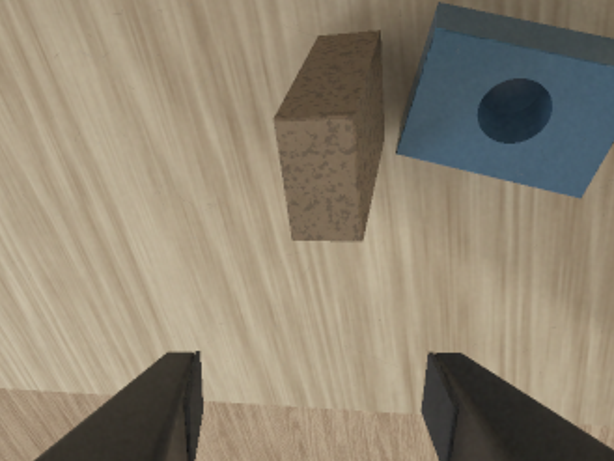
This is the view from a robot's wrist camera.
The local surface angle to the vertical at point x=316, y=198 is 90 degrees.
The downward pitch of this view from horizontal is 54 degrees.
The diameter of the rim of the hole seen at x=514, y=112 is 25 mm.
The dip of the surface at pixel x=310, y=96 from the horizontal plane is 90 degrees.
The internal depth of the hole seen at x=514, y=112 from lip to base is 27 mm.
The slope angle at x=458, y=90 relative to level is 0 degrees.
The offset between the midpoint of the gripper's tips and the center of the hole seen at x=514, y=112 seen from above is 52 mm.
